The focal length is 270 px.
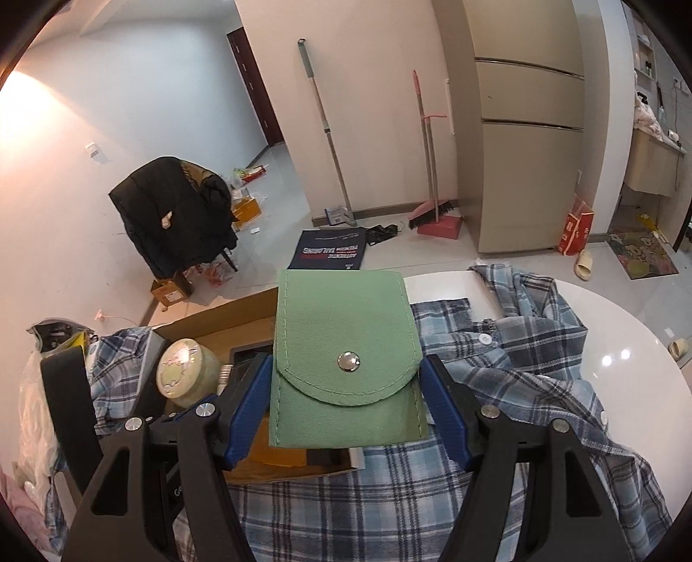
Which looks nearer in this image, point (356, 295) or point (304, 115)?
point (356, 295)

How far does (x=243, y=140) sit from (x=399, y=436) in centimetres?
388.6

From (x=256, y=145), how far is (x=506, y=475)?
4.221m

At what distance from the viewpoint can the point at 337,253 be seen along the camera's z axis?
1.511 m

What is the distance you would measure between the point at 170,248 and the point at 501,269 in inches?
58.85

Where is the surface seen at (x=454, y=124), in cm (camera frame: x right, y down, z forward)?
(58.4, -87.9, 113.5)

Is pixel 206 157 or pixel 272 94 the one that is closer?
pixel 272 94

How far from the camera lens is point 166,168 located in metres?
1.012

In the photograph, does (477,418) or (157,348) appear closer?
(477,418)

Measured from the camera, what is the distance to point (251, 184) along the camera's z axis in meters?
2.747

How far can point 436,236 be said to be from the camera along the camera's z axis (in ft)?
4.654

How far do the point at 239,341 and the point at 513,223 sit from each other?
1.271m

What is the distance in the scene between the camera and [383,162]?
1383mm

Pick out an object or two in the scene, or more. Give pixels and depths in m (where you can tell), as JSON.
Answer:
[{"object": "plaid shirt", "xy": [498, 389], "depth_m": 0.168}, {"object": "black jacket", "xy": [173, 212], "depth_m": 1.106}, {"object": "green felt pouch", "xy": [346, 329], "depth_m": 0.128}, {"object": "round white table", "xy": [627, 346]}]

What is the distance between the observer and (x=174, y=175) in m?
1.042

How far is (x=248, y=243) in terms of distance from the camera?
73.88 inches

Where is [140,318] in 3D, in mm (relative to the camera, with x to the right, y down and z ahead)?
(-1489, 219, 1511)

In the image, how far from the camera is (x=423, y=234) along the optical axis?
145.0 centimetres
